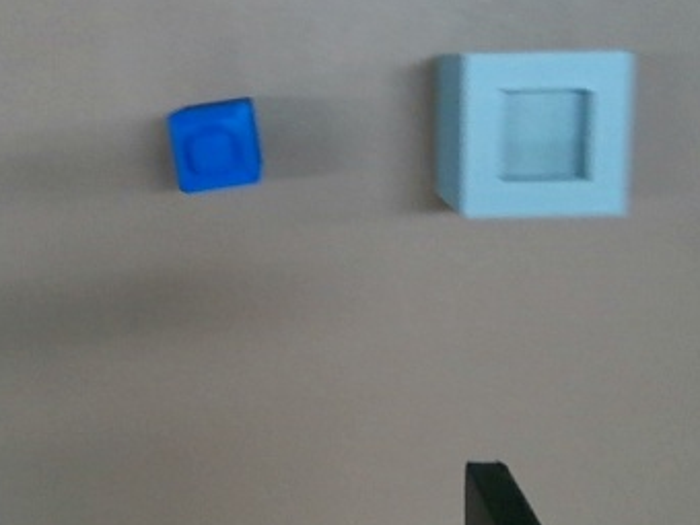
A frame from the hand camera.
### How far back from the lens is the surface at x=235, y=373?
54 cm

### distance camera the surface at x=363, y=330
54 cm

### The surface at x=235, y=373 is how far from the surface at x=365, y=231?
13 cm

